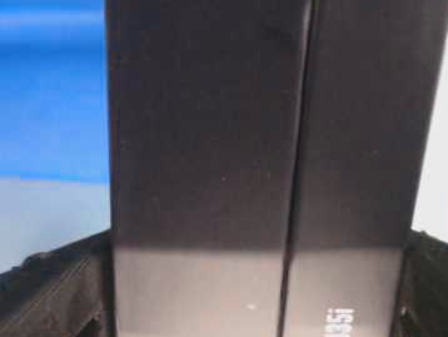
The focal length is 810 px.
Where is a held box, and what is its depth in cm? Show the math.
Position in the image: (273, 224)
Endpoints: (112, 199), (414, 199)
Size in the image = 414 - 112 = 302 px
Physical size: about 4.5 cm
Depth = focal length * physical size / size in the image = 810 * 4.5 / 302 = 12.1 cm
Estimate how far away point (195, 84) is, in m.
0.109
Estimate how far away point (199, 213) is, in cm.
12.0
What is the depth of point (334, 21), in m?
0.105
